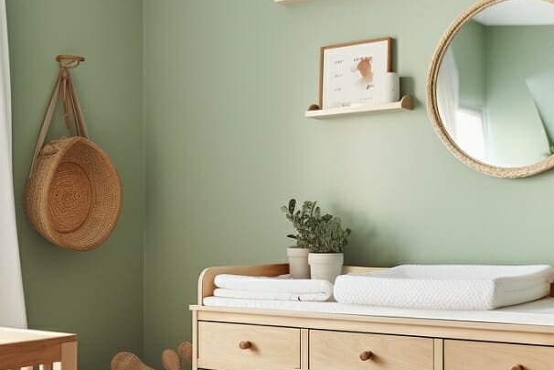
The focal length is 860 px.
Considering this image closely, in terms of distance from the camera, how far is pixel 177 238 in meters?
3.21

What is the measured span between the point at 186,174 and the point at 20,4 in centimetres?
83

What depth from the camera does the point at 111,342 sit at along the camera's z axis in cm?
313

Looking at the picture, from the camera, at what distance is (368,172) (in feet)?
9.15

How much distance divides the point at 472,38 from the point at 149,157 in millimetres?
1329

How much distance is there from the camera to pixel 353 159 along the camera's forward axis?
2823 mm

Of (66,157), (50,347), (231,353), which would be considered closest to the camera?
(50,347)

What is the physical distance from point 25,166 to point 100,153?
0.82 ft

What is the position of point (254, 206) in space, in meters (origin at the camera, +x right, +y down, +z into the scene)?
(-0.08, 0.08, 3.04)

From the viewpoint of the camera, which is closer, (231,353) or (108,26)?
(231,353)

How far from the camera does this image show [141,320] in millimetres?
3273

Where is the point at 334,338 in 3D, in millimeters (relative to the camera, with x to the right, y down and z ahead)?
(149, 400, 2219)

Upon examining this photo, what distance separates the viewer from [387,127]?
108 inches

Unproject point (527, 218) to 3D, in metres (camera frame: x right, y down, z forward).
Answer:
(0.73, 0.10, 2.50)

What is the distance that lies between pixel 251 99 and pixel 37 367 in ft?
4.05

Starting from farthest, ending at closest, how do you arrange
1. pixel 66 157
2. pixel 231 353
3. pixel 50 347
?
pixel 66 157 → pixel 231 353 → pixel 50 347

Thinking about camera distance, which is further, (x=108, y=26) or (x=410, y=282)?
(x=108, y=26)

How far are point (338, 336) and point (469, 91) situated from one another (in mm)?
875

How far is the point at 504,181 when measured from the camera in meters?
2.54

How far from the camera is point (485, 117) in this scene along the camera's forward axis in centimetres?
256

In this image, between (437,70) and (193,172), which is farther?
(193,172)

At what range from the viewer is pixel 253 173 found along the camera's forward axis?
3.04 meters

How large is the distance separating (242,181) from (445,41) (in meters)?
0.88
